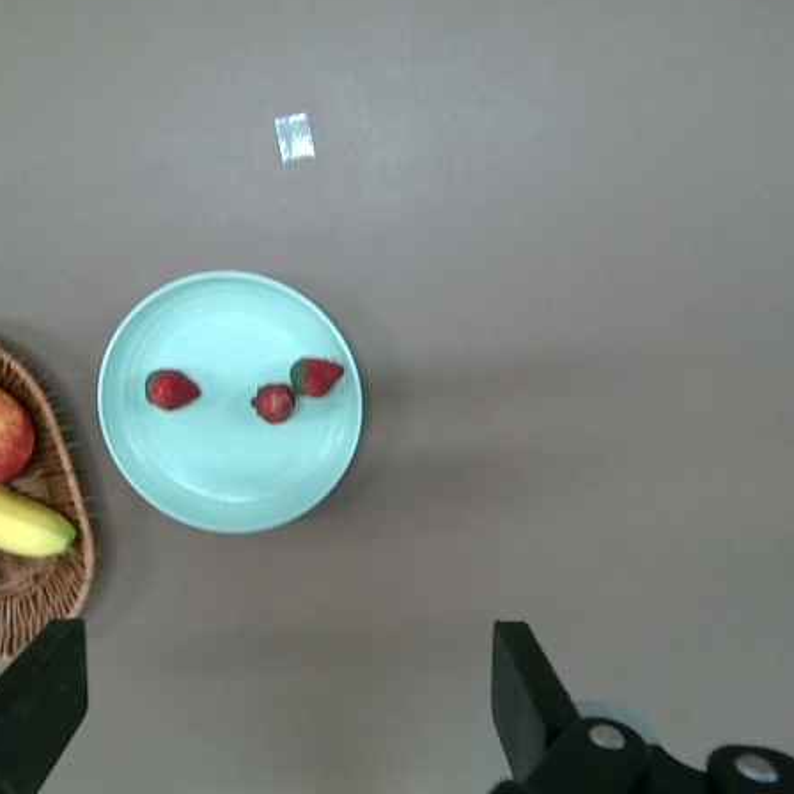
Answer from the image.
How far is it from the fingertips to the small red strawberry at (x=272, y=403)? Report lengths in centimetres. Reply in plain English.
=> It measures 33.7 centimetres.
How far away along the pointing direction is the pale mint plate at (x=210, y=465) from the gripper fingertips? Report lengths in centimetres. Reply in plain English.
=> 37.2 centimetres along the approach axis.
The pale mint plate at (x=210, y=465): left or right of the hand? Reply in plain English.
=> Left, that's it.
